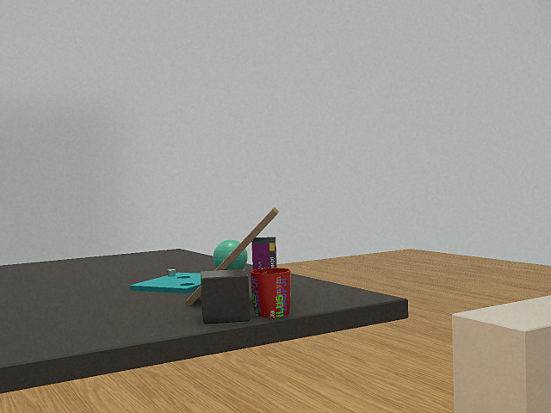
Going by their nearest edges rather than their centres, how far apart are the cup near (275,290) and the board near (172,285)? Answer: 20.0 cm
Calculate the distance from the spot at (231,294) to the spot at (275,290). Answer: 6.1 cm
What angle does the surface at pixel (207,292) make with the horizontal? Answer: 90°
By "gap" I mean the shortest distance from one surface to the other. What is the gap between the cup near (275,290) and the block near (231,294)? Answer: 0.7 cm
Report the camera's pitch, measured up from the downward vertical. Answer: 87°
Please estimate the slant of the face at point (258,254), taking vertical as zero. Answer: 0°
